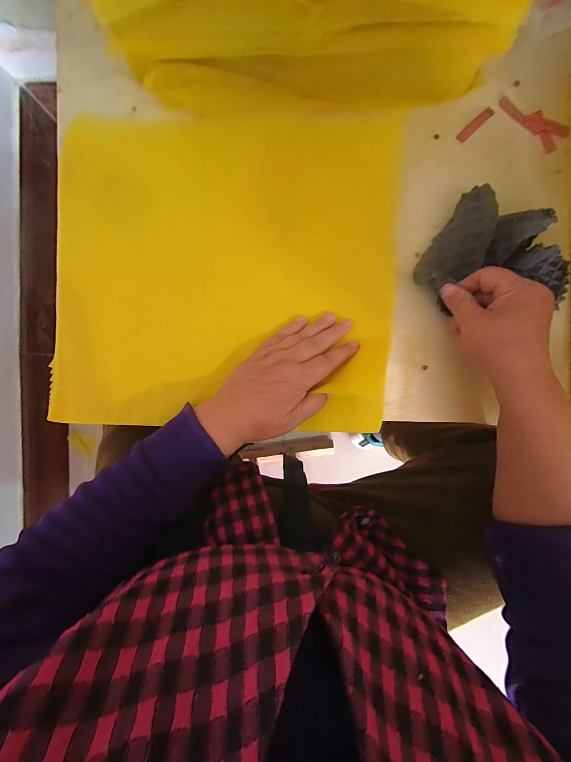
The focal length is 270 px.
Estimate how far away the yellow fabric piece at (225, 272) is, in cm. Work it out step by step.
Edges: (56, 266), (396, 266)
Physical size ≈ 36.4 cm
Size in pixels = 396 - 56 = 340 px
Depth = focal length × physical size / size in pixels = 270 × 36.4 / 340 = 28.9 cm
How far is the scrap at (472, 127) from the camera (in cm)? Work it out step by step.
Edges: (457, 141), (492, 108)
Physical size ≈ 5.3 cm
Size in pixels = √((492 - 457)² + (141 - 108)²) = 48 px
Depth = focal length × physical size / size in pixels = 270 × 5.3 / 48 = 29.8 cm
